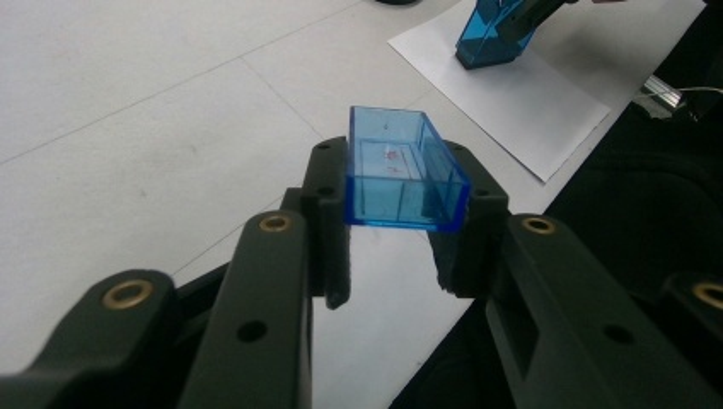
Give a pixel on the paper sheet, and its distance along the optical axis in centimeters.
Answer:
[520, 94], 27.4 centimeters

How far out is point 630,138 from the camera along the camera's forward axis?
0.311m

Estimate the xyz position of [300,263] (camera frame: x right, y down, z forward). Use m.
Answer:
(-0.011, 0.011, 0.068)

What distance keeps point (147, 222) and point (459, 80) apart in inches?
8.55

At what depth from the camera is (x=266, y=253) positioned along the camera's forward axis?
0.231 feet

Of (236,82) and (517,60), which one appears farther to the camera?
(517,60)

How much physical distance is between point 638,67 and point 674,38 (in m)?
0.088

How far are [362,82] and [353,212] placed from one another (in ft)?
0.577

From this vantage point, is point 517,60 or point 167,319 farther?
point 517,60

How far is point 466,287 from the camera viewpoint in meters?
0.094

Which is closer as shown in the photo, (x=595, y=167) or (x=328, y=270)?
(x=328, y=270)

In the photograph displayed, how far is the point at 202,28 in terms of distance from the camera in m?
0.234

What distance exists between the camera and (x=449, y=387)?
17.2 cm

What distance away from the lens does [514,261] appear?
77 millimetres

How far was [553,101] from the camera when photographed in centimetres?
27.9

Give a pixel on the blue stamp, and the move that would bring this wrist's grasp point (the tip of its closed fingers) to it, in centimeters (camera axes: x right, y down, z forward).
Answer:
(490, 33), offset (8.3, -11.3, 14.4)

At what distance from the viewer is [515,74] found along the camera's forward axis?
28.4 centimetres

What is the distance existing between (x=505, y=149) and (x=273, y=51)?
165 millimetres

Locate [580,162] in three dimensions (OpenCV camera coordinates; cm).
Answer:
(15.1, -2.9, 25.5)
